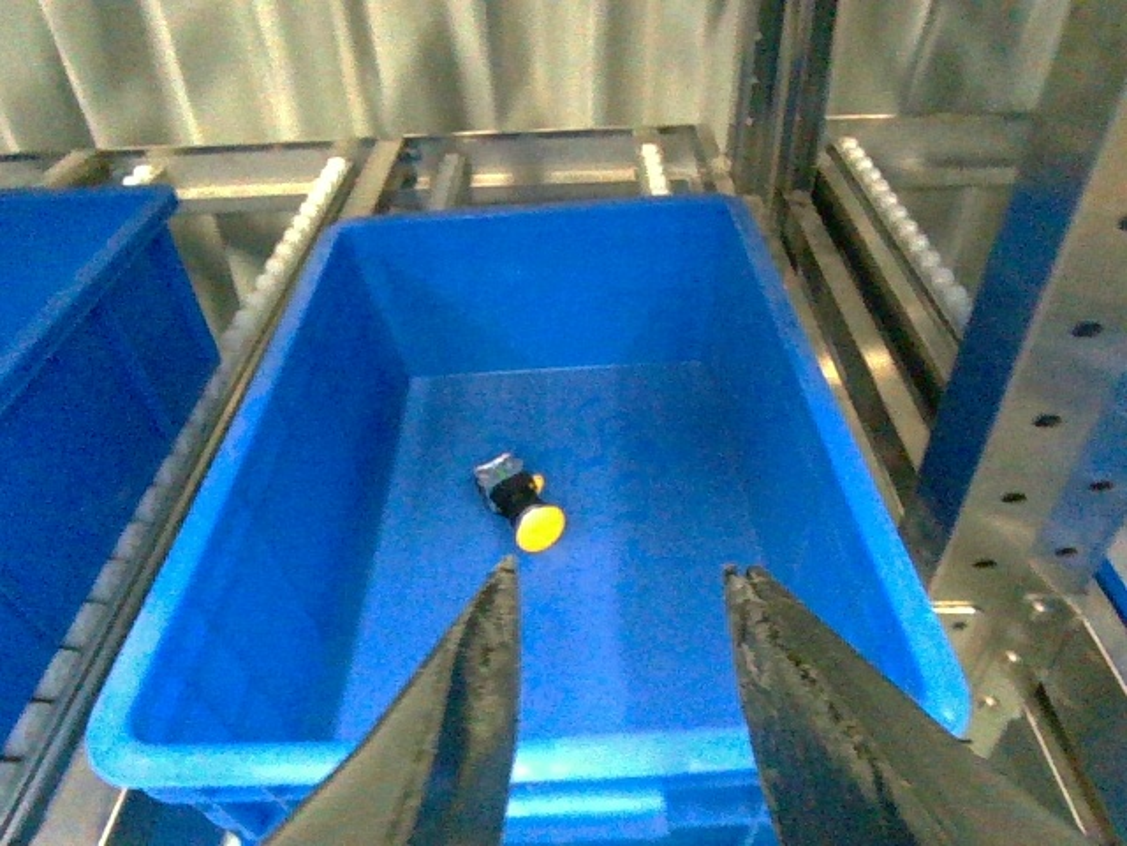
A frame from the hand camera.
how wide the yellow button located at <541, 524> is?
Options: 34 millimeters | 64 millimeters | 18 millimeters | 120 millimeters

34 millimeters

What depth does the camera see the yellow button located at <541, 524> at?
Options: 523 millimeters | 322 millimeters

523 millimeters

